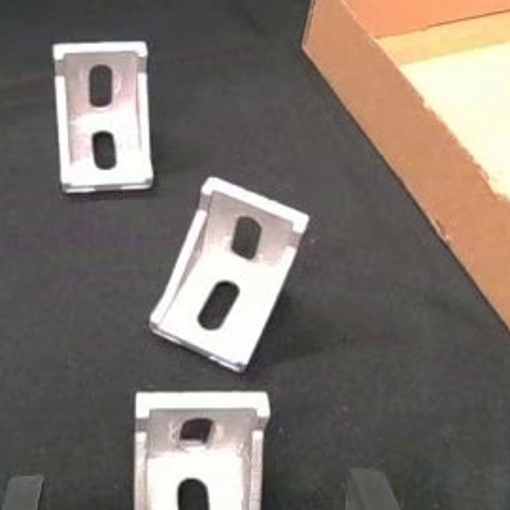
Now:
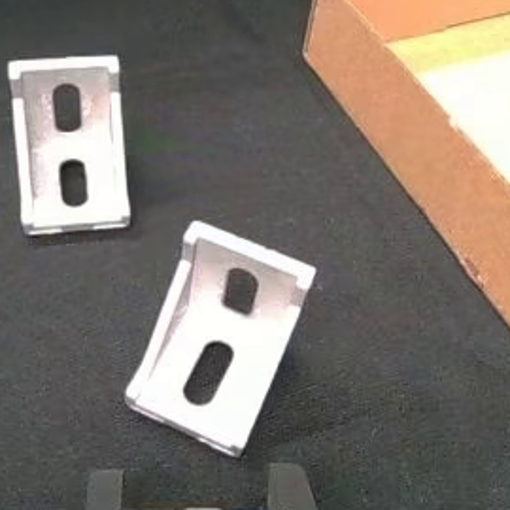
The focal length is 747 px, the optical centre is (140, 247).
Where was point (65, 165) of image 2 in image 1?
[97, 135]
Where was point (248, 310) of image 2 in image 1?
[252, 254]
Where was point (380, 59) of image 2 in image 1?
[368, 52]
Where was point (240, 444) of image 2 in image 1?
[244, 362]
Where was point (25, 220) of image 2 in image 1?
[64, 179]
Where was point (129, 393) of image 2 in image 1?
[153, 320]
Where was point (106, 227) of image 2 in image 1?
[132, 188]
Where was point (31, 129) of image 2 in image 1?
[70, 103]
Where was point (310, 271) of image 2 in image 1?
[305, 218]
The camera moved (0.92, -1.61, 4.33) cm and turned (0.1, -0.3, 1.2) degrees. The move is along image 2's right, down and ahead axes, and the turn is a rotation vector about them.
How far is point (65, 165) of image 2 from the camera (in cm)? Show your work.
In image 1: (97, 135)
Lens distortion: small
Corrected for the turn = (97, 135) rotated by (-0.1, 0.3, -1.2) degrees = (99, 137)
Disparity in x = 99 - 65 = 34 px
Pixels from centre = 99 - 140 = -41 px
Depth = (focal length × move right - pixels from centre × move ahead) / disparity = (747 × 0.92 - (-41) × 4.33) / 34 = (687.24 - (-177.53)) / 34 = 864.77 / 34 = 25.4 cm
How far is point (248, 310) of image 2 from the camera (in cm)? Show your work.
In image 1: (252, 254)
Lens distortion: small
Corrected for the turn = (252, 254) rotated by (-0.1, 0.3, -1.2) degrees = (256, 253)
Disparity in y = 253 - 310 = -57 px
Pixels from centre = 253 - 247 = 6 px
Depth = (focal length × move down - pixels from centre × move ahead) / disparity = (747 × (-1.61) - 6 × 4.33) / (-57) = (-1202.67 - 25.98) / (-57) = -1228.65 / (-57) = 21.6 cm
